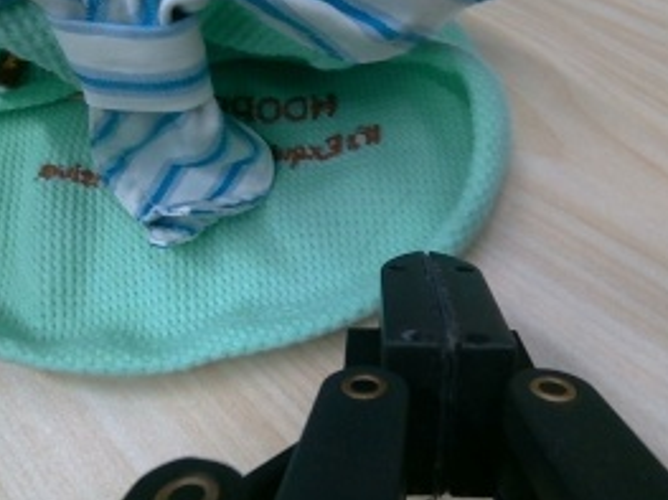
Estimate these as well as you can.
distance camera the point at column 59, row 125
I'd estimate 0.168 metres.
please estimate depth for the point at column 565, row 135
The depth is 0.151 metres.
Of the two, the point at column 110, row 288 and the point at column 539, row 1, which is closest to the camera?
That's the point at column 110, row 288.
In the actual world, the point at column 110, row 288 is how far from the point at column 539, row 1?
Roughly 0.157 metres in a straight line.
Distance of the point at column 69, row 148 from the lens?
The point at column 69, row 148 sits about 0.164 metres away.
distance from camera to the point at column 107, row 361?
Estimated at 0.130 metres.
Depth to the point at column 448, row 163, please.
0.148 metres or so.
